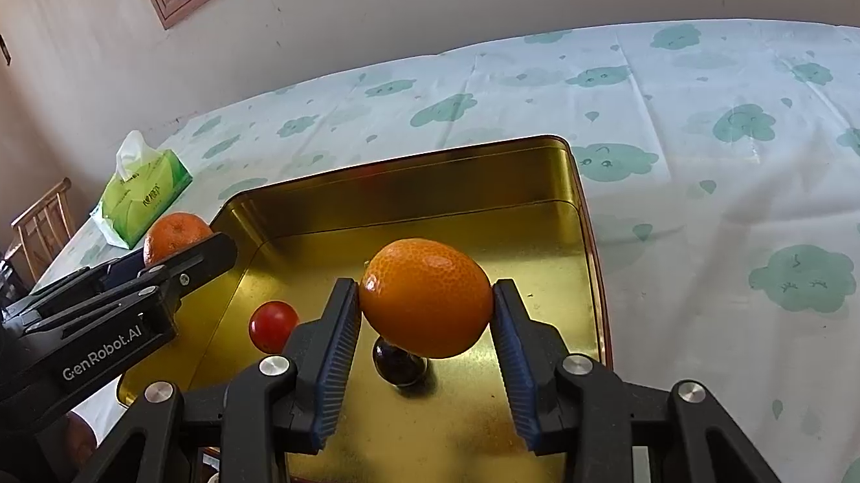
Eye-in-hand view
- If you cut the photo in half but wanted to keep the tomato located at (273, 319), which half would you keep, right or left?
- Left.
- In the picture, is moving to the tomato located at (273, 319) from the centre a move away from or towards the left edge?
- Towards.
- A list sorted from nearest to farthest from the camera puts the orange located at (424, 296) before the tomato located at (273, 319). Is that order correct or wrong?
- Correct.
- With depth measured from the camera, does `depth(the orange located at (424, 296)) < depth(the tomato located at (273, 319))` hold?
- Yes.
